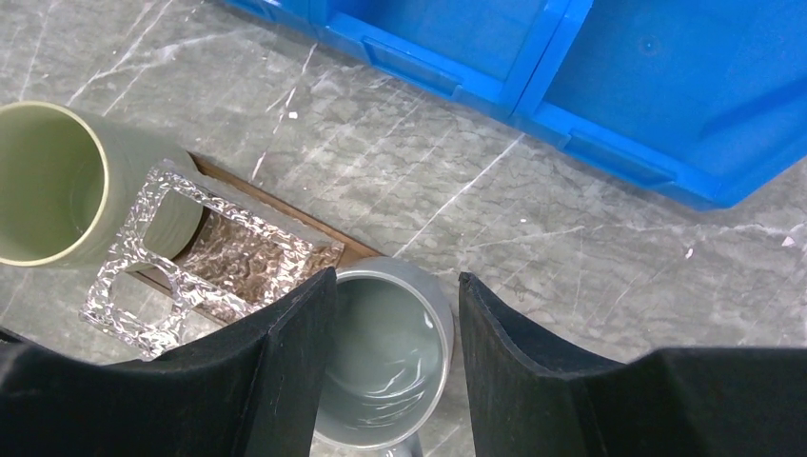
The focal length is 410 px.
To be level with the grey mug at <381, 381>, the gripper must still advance 0.7in.
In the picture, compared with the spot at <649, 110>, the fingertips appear lower.
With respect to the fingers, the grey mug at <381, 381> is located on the left.
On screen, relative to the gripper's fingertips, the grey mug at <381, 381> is lower.
